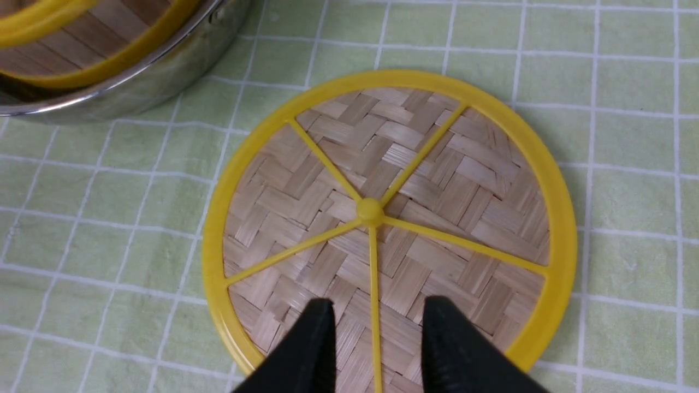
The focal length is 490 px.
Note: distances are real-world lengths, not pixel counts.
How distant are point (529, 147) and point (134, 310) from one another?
10.57 inches

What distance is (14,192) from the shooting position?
379mm

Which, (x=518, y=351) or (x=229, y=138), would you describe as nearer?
(x=518, y=351)

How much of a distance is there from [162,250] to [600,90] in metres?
0.303

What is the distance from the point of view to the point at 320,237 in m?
0.287

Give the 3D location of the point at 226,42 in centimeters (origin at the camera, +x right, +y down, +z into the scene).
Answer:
(-9.8, -12.0, 36.6)

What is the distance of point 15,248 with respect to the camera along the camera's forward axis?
359 mm

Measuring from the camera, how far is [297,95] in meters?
0.342

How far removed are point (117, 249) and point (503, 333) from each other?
0.257 m

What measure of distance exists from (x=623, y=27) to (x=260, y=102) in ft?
0.826

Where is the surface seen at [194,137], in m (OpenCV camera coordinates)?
(-0.121, -0.050, 0.363)

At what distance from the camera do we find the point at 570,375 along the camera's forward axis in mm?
261

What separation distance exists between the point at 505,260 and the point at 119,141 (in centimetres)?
29.1

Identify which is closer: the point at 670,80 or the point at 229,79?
the point at 670,80

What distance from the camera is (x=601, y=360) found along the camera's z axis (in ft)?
0.855

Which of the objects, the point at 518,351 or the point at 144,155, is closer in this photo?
the point at 518,351

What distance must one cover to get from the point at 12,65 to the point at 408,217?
0.855 feet

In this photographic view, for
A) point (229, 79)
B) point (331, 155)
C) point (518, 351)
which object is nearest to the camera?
point (518, 351)

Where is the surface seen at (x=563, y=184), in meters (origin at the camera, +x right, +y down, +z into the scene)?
(0.118, -0.012, 0.288)

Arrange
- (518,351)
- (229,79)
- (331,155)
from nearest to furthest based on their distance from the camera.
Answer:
(518,351) < (331,155) < (229,79)

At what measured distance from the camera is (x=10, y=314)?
13.39 inches

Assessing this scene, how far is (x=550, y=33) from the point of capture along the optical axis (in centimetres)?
33.5

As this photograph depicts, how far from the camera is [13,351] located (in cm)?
32.9
